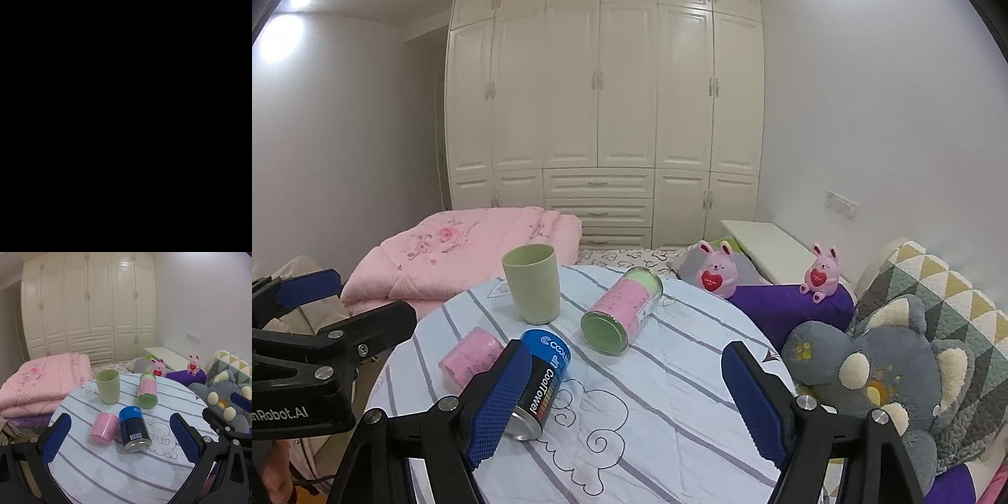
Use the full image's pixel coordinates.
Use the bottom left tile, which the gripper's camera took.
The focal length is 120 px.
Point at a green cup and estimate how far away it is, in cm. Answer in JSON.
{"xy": [108, 387], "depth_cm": 35.6}
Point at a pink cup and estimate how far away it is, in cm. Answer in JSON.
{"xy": [104, 429], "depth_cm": 25.4}
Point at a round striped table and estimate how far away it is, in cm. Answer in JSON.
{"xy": [122, 469], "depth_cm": 20.8}
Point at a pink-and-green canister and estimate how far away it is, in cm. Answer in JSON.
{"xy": [147, 391], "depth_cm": 35.8}
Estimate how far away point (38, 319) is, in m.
1.439
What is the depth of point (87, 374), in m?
1.136
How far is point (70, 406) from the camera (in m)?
0.389
